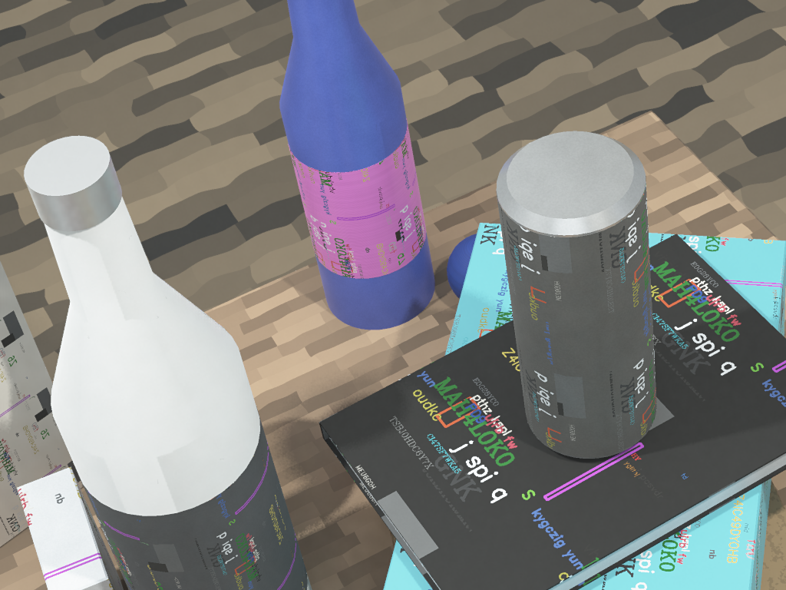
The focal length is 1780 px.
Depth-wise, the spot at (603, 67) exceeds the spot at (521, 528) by 1.30m.
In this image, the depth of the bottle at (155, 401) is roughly 0.66m.
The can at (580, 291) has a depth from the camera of 0.64m.
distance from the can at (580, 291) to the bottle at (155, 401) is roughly 0.16m
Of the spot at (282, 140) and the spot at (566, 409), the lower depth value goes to the spot at (566, 409).
